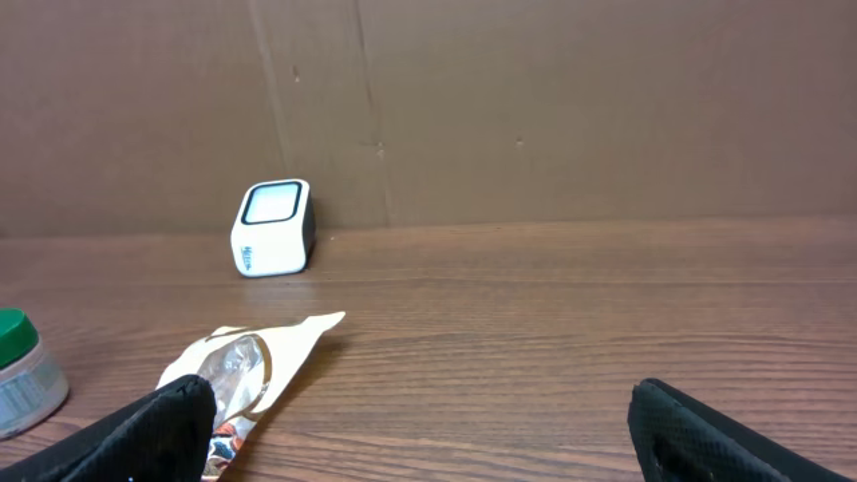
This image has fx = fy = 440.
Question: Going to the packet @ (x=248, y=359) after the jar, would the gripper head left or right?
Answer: right

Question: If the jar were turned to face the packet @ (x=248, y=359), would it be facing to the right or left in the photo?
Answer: right

